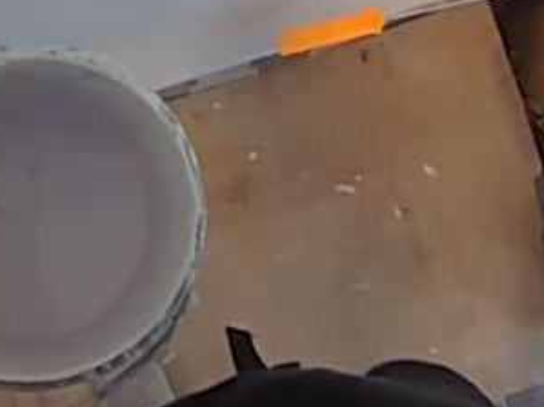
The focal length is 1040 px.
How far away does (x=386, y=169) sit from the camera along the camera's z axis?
183.4cm

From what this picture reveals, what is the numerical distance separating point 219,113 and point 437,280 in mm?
480

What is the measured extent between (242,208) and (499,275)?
1.502 feet

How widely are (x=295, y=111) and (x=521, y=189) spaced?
40.9 cm

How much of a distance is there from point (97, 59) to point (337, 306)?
4.354 ft

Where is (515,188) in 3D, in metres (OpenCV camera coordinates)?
(0.417, -0.027, 1.823)

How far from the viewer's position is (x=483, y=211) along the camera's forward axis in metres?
1.83

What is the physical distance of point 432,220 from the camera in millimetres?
1834

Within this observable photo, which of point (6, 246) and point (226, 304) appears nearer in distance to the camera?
point (6, 246)

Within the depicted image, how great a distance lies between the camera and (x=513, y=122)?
5.964 feet

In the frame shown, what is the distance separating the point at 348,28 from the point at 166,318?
2.883 feet

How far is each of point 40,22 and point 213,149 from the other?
622mm

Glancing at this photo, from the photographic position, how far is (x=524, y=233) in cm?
182.8

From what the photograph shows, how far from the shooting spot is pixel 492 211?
1.83m

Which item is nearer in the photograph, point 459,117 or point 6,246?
point 6,246

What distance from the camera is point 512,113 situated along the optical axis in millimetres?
1819

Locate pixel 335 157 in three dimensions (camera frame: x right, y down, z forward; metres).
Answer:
(0.111, -0.081, 1.831)

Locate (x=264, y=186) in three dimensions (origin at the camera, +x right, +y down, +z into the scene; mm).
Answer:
(-13, -30, 1816)

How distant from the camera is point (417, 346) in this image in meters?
1.86

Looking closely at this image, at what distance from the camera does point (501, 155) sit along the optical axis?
1820 mm
